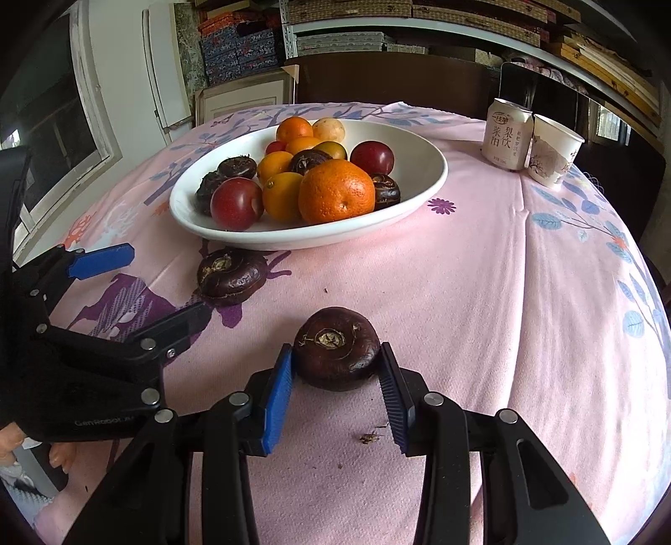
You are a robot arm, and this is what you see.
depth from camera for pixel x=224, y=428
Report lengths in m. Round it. Approximately 0.06 meters.
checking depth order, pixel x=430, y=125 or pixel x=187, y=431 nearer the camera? The nearer one is pixel x=187, y=431.
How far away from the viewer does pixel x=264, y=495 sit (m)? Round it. About 0.08 meters.
